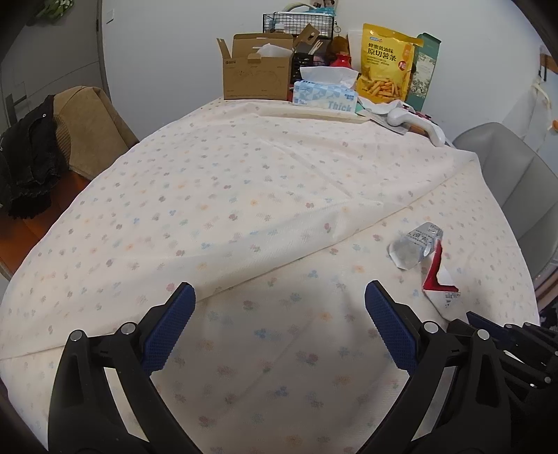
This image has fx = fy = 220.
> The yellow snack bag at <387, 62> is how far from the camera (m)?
about 0.479 m
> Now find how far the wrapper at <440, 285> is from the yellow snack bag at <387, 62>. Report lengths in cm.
about 69.3 cm
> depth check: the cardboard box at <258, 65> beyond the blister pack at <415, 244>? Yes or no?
yes
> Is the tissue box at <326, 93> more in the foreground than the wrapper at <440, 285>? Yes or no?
no
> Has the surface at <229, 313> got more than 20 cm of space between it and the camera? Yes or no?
no
